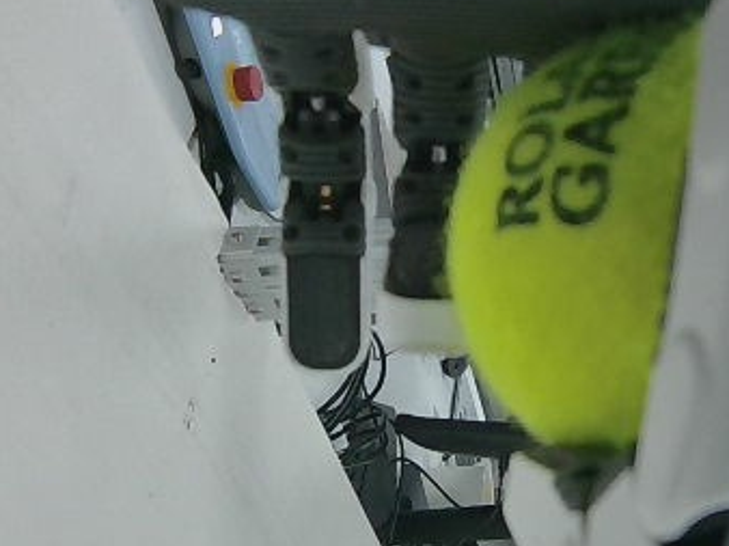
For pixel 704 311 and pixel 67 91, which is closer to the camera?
pixel 704 311

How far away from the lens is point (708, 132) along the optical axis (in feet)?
0.27

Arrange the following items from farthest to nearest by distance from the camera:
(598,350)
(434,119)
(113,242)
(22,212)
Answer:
(113,242), (22,212), (434,119), (598,350)

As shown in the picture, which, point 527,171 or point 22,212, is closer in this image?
point 527,171

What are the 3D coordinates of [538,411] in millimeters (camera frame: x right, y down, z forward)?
(19, 15, 108)

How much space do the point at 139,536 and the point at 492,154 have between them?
464 mm

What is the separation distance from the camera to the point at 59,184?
470mm

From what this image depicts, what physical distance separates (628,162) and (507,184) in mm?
15

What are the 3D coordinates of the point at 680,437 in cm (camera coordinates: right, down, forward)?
(2.6, 1.4, 8.0)

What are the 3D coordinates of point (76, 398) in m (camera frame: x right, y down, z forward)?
(-0.134, 0.059, 0.479)

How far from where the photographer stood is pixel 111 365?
506 millimetres

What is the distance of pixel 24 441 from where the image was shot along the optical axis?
1.451ft

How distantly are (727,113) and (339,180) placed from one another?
5.00 inches

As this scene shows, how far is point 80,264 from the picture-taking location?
482 millimetres

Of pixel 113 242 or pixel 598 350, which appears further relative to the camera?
pixel 113 242

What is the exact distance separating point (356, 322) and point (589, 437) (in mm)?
117

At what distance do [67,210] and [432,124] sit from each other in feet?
1.05

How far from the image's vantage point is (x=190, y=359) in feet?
1.91

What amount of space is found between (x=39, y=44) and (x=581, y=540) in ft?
1.37

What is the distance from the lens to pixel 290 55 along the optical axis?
17.8 cm

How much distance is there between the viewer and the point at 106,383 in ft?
1.65

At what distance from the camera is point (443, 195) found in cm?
19.6

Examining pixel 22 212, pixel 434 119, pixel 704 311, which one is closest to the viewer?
pixel 704 311
